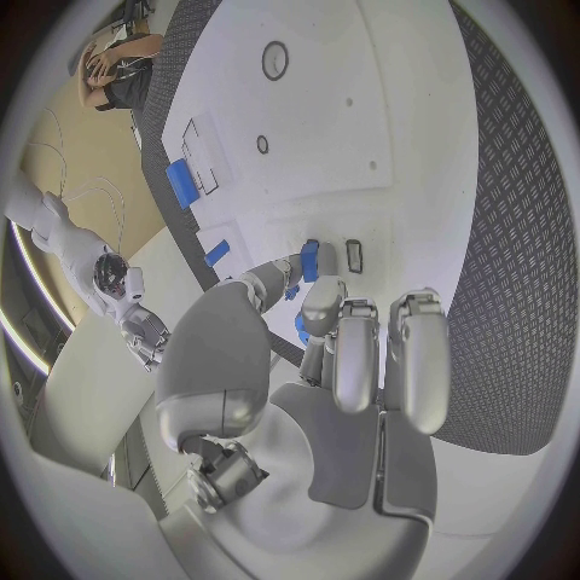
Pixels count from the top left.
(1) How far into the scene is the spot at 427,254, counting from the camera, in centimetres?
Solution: roughly 8.3 centimetres
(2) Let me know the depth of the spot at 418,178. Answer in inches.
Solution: roughly 2.5 inches
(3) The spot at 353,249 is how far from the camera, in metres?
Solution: roughly 0.113 metres
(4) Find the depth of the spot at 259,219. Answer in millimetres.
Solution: roughly 168 millimetres
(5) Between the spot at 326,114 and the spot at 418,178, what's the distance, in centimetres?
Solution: roughly 5.8 centimetres
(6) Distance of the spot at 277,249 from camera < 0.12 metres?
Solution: no
